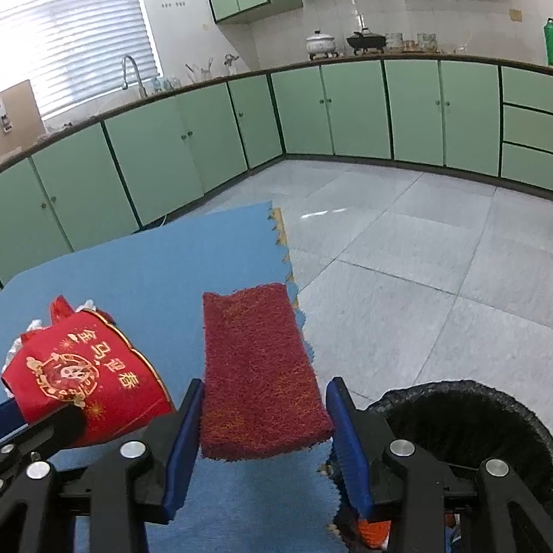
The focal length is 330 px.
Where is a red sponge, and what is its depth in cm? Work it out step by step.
Pixel: (261, 401)
Endpoints: (205, 379), (310, 364)
Apparent size = sqrt((310 - 205)^2 + (379 - 364)^2) = 106 px
Actual size ≈ 3.9 cm
Depth = focal length * actual size / apparent size = 330 * 3.9 / 106 = 12.1 cm
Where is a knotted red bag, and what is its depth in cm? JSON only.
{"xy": [82, 360], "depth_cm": 15.3}
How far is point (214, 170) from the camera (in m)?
2.04
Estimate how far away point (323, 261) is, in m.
1.25
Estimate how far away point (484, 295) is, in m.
0.92
